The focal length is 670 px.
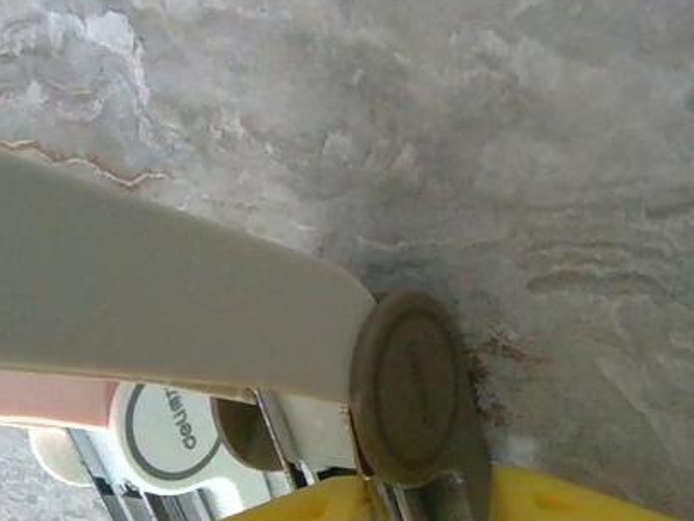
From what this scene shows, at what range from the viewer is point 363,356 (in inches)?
3.21

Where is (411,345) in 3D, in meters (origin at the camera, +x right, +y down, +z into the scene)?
(0.009, 0.011, 0.088)

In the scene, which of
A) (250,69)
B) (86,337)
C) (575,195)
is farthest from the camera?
(250,69)

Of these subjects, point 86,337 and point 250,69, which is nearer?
point 86,337

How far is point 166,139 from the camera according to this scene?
122 mm

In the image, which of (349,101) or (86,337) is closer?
(86,337)

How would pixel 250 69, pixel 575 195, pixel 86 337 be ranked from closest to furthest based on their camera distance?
1. pixel 86 337
2. pixel 575 195
3. pixel 250 69

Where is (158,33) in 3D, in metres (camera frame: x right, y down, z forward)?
(-0.032, -0.038, 0.116)

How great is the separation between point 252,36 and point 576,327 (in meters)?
0.065

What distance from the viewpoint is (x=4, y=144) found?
0.496ft

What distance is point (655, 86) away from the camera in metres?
0.073

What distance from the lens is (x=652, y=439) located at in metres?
0.086

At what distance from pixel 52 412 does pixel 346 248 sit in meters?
0.050

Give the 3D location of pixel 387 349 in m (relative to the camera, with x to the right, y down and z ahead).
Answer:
(0.005, 0.011, 0.084)

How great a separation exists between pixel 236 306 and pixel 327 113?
4.3 centimetres

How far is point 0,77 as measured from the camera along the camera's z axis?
0.475ft

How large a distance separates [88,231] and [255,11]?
0.059m

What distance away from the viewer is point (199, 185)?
0.397 feet

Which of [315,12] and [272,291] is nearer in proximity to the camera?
[272,291]

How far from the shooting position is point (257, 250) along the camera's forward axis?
7.1 cm

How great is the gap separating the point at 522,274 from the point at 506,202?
10mm

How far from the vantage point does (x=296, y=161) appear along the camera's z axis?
10.7 centimetres

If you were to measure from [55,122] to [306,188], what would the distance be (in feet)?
0.204
